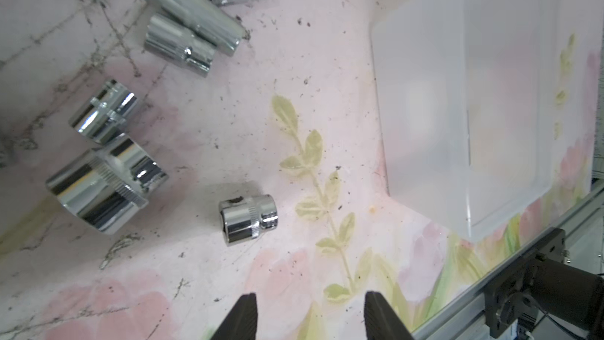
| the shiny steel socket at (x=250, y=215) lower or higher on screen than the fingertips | higher |
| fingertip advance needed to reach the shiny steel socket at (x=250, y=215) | 0.047 m |
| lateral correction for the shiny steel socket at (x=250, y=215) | left |
